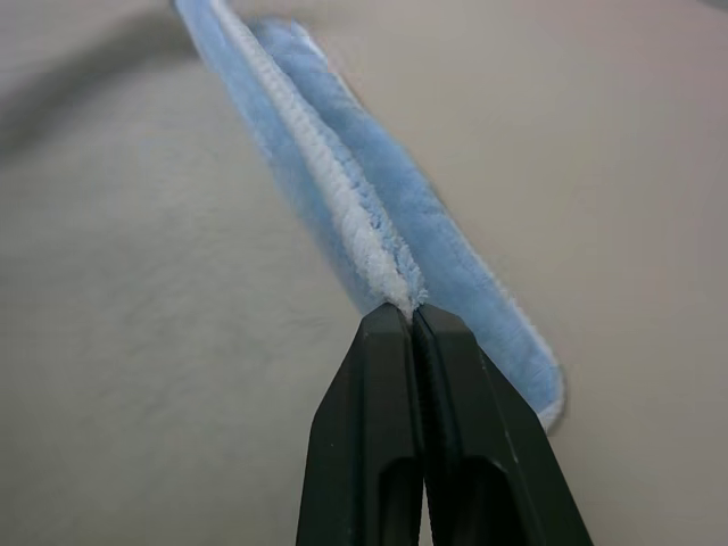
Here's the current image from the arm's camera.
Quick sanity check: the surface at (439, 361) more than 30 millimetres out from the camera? Yes.
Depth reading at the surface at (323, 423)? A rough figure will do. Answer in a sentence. I'd estimate 65 millimetres.
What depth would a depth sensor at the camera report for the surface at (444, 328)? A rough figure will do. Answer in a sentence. The surface at (444, 328) sits about 77 millimetres away.
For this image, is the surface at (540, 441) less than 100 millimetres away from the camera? Yes.
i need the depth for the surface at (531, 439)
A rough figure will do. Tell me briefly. Looks like 62 millimetres.
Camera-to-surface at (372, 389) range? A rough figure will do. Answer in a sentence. That's 65 millimetres.
